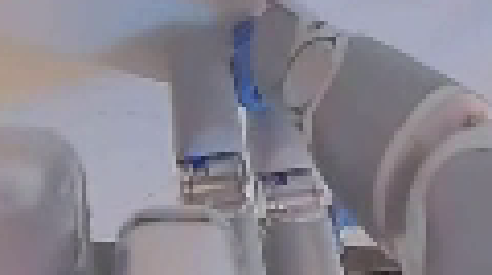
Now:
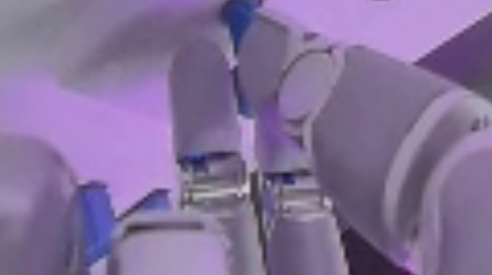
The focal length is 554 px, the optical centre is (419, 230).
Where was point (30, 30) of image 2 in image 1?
out of view
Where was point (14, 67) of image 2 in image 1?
out of view
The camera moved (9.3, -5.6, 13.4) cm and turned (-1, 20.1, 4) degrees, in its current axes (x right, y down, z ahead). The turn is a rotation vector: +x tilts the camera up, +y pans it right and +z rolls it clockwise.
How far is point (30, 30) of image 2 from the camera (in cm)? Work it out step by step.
Match in image 1: out of view, so can't triangulate
Estimated depth ≈ 9.2 cm
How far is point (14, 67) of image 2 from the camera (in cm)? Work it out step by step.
Match in image 1: out of view, so can't triangulate
Estimated depth ≈ 9.8 cm
